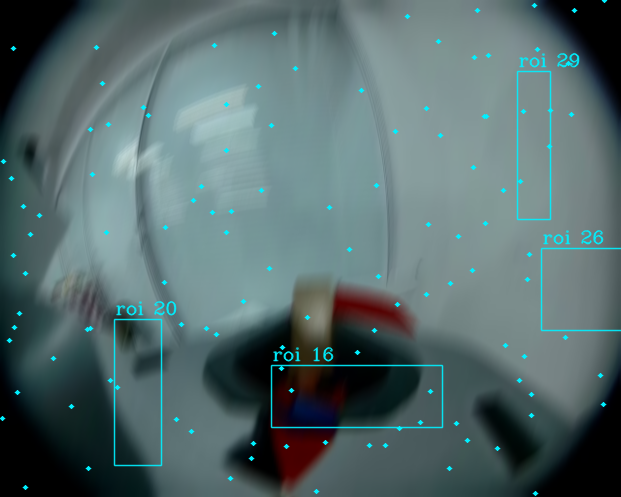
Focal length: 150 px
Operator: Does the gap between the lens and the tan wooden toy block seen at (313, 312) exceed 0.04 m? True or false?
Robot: true
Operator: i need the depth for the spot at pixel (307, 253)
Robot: around 0.510 m
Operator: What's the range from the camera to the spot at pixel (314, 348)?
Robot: around 0.090 m
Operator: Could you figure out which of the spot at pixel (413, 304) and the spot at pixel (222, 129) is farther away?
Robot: the spot at pixel (413, 304)
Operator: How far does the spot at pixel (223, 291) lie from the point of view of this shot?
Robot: around 0.543 m
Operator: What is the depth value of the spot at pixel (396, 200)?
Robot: around 0.450 m
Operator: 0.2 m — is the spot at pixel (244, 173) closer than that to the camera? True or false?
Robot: false
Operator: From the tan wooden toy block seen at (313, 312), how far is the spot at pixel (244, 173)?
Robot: around 0.512 m
